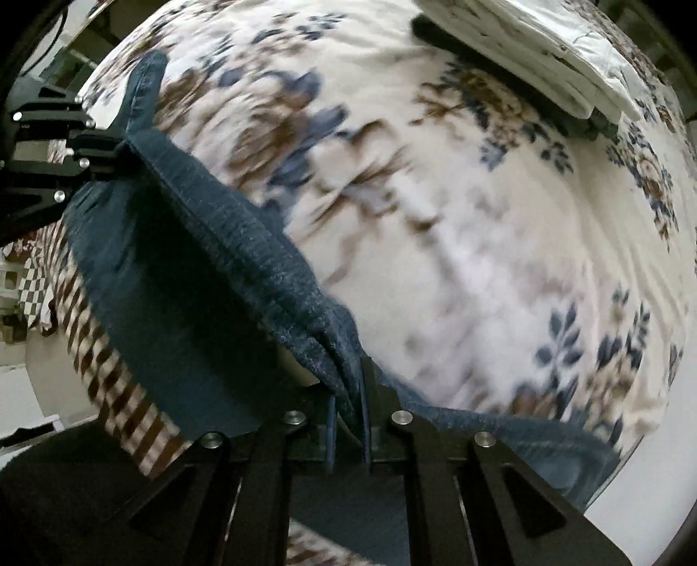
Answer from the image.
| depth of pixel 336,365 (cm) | 10 |
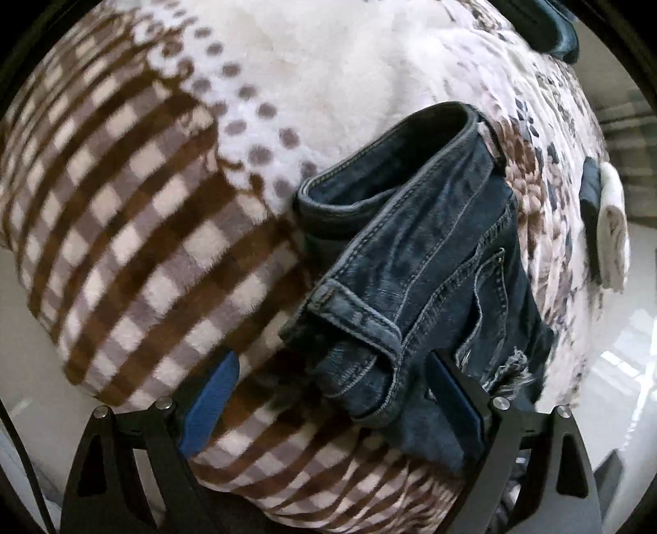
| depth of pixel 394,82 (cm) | 13 |
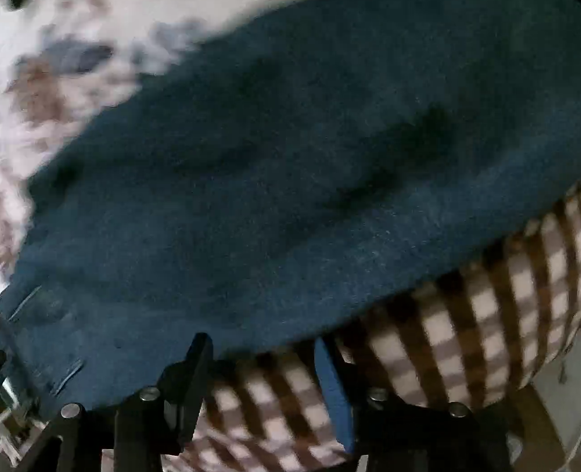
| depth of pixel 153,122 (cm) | 8 |
